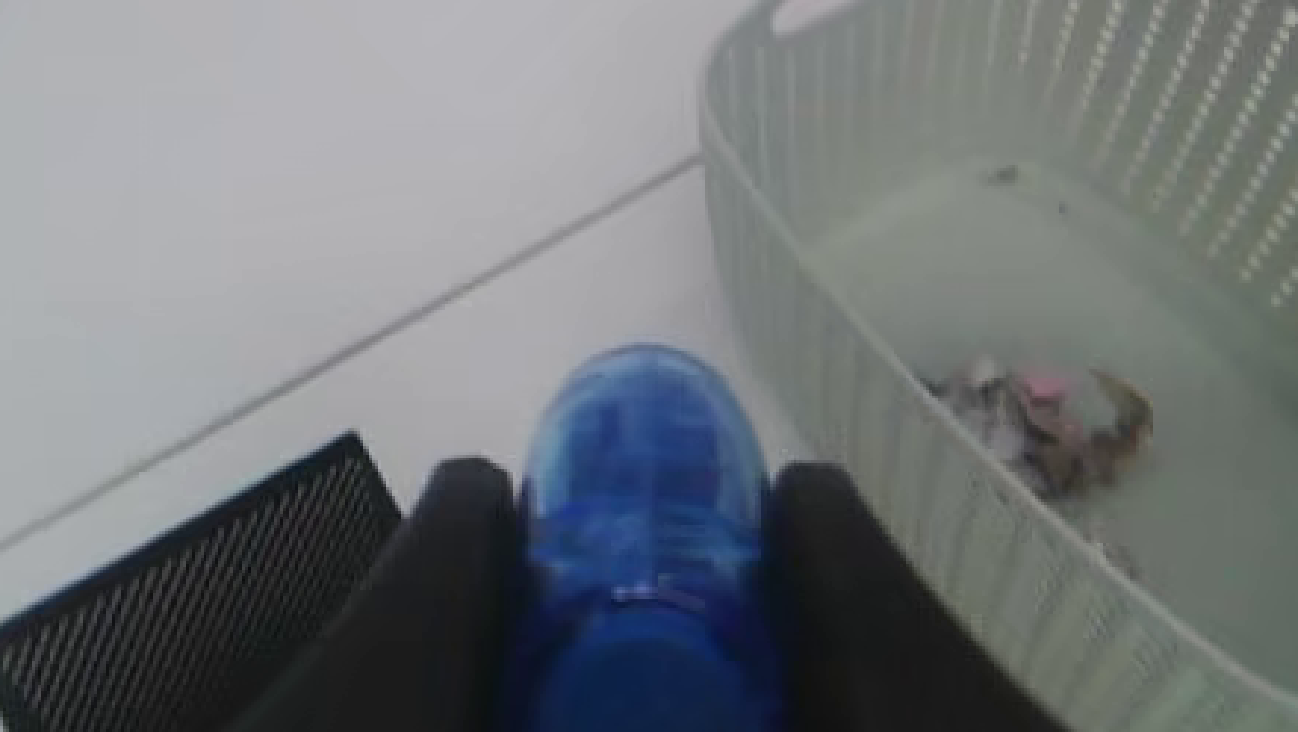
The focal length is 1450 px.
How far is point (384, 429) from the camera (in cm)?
39.3
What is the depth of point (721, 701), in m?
0.094
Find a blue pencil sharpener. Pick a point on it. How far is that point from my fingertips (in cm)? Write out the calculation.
Where the fingertips would meet: at (639, 570), depth ≈ 12.0 cm
Blue pencil sharpener: at (638, 683), depth ≈ 9.3 cm
Forward = object depth − fingertip depth = 9.3 − 12.0 = -2.7 cm
Right of the fingertips ≈ -0.1 cm
Down from the fingertips ≈ 0.0 cm
Total distance = √(forward² + right² + down²) = √((-2.7)² + (-0.1)² + 0.0²) = 2.7 cm
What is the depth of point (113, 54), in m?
0.483
